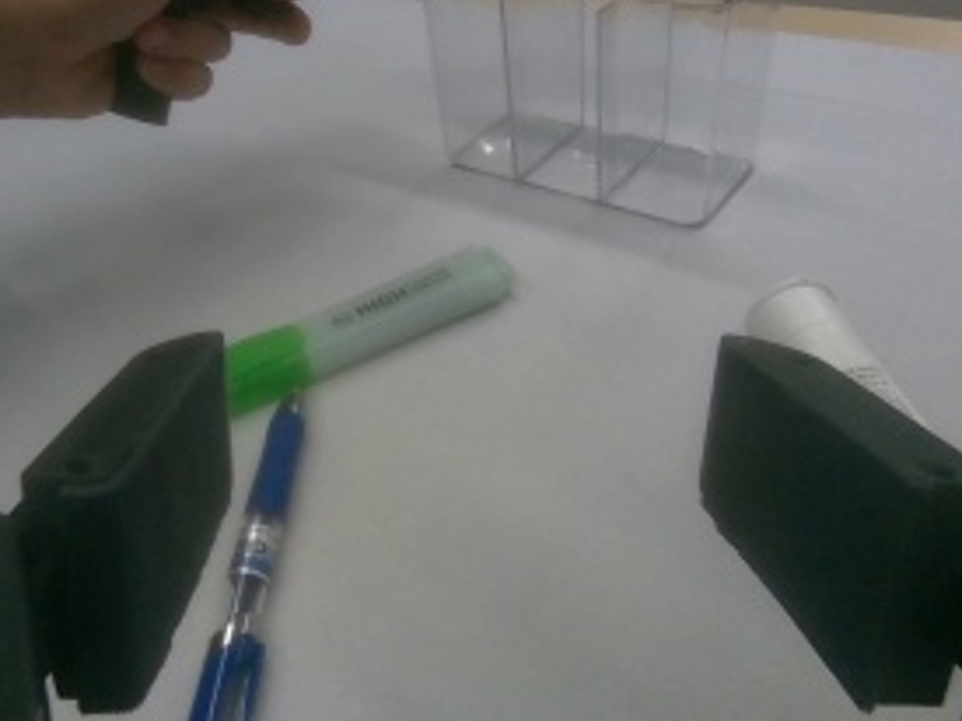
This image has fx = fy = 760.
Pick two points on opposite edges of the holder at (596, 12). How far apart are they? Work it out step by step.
Real span ≈ 13.1 cm
Edge pixels: (435, 68), (767, 68)
Apparent span = 767 - 435 = 332 px
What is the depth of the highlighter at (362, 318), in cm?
27.1
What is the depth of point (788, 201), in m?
0.301
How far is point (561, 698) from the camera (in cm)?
17.2
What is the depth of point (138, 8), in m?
0.299
